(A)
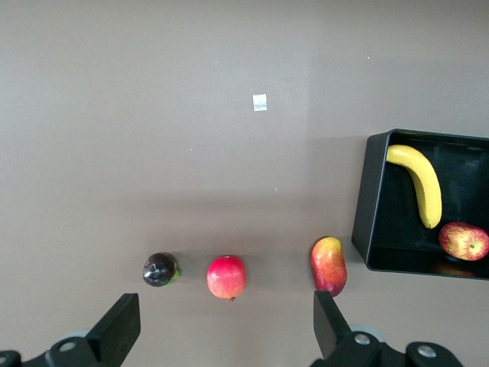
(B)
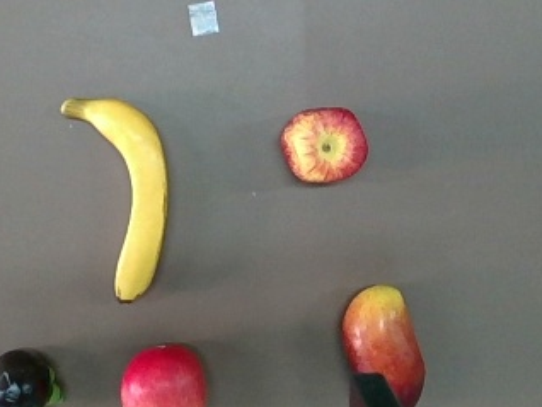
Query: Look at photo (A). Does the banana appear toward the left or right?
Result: Right.
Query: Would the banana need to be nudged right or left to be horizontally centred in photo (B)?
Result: Right.
